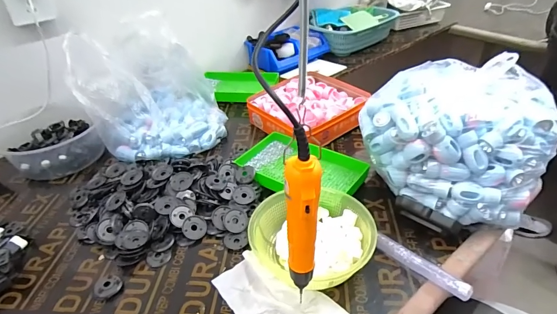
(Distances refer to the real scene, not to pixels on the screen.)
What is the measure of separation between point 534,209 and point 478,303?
3.484 ft

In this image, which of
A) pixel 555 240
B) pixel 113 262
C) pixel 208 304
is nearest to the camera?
pixel 208 304

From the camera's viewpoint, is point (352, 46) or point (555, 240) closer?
point (352, 46)

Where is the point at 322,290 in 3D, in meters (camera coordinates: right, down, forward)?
(0.063, 0.195, 0.500)

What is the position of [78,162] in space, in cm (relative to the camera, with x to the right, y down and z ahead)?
(-46.6, 1.4, 79.9)

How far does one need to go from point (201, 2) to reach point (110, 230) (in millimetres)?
936

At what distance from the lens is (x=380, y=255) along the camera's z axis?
565 mm

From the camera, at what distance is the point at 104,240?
0.59 m

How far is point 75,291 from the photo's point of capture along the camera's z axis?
533 mm

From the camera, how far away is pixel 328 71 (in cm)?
112.6

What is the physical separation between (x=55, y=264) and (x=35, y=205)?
0.602ft

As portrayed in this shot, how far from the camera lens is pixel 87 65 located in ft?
2.38

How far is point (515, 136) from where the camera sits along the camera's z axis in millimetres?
532

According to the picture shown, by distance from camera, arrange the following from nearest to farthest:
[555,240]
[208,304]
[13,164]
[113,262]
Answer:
[208,304] → [113,262] → [13,164] → [555,240]

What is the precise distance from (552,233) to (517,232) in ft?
0.40

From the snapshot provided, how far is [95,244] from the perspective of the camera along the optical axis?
1.985 ft

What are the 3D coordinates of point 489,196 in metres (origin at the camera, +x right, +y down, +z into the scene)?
(0.323, 0.061, 0.535)

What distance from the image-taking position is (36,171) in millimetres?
745

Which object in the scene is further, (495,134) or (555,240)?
(555,240)

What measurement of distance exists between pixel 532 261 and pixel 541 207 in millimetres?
255

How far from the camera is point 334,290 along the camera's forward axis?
51.1cm

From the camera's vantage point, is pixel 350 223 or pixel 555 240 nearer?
pixel 350 223

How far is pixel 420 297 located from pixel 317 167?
0.30 metres
